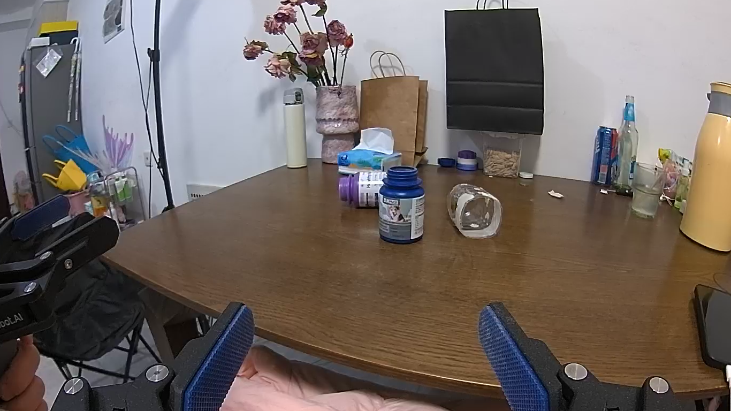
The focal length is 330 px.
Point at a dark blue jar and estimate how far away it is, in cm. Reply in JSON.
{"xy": [401, 212], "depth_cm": 43.1}
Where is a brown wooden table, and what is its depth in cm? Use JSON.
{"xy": [532, 279], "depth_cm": 34.3}
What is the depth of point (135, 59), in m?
1.386
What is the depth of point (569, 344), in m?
0.235
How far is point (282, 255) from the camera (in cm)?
42.1
